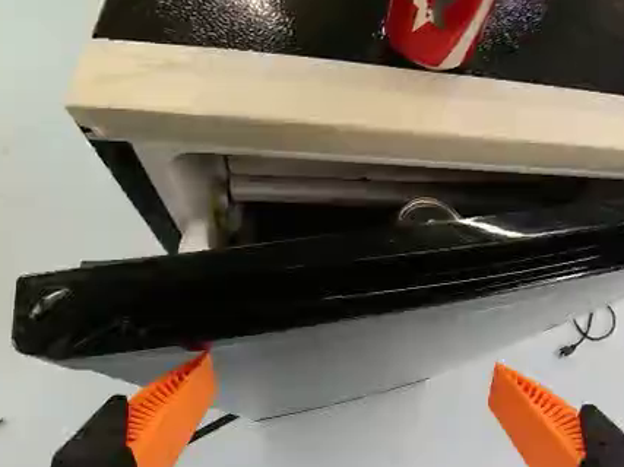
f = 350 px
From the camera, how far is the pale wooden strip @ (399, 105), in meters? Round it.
0.22 m.

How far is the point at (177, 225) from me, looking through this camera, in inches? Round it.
12 in.

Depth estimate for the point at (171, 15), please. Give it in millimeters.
257 mm.

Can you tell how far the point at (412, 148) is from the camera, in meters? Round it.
0.22 m.

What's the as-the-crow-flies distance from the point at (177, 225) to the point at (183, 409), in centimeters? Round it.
20 cm.

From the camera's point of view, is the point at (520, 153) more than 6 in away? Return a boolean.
True

